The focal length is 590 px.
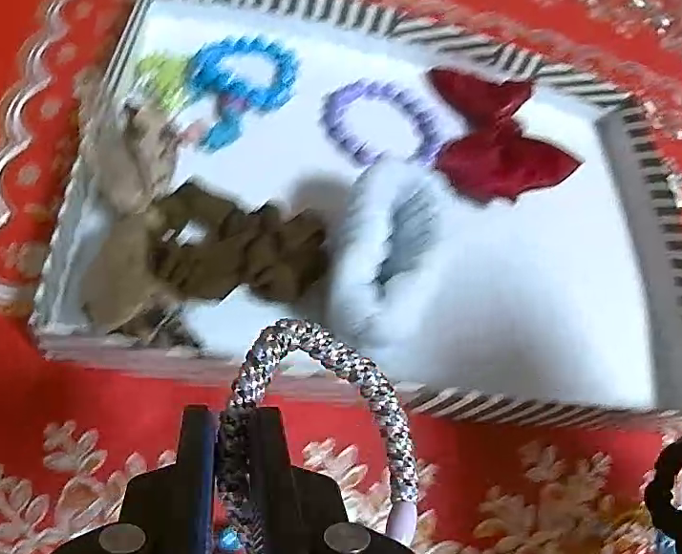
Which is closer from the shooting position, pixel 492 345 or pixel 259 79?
pixel 492 345

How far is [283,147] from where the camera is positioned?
0.296 m

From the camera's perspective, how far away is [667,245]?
0.325 m

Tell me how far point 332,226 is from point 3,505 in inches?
7.50

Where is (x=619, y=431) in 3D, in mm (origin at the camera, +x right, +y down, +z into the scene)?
(150, 78, 280)

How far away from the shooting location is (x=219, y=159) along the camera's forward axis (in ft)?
0.922

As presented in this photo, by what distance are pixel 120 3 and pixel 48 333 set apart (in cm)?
24.1

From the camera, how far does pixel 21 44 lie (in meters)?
0.289

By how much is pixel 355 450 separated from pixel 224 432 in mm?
127

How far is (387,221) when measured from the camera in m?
0.238

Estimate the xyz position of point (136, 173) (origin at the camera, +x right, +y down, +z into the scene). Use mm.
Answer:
(-82, -43, 226)

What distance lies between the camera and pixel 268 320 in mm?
247

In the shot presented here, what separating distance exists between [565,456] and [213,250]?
0.192 metres

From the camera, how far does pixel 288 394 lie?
0.230 meters

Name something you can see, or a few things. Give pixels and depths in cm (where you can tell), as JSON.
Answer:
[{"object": "silver braided bracelet", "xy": [342, 365]}, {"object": "striped tray", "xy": [655, 198], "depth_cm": 34.0}]

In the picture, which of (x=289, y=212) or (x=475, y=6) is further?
(x=475, y=6)

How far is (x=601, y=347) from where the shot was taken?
297mm
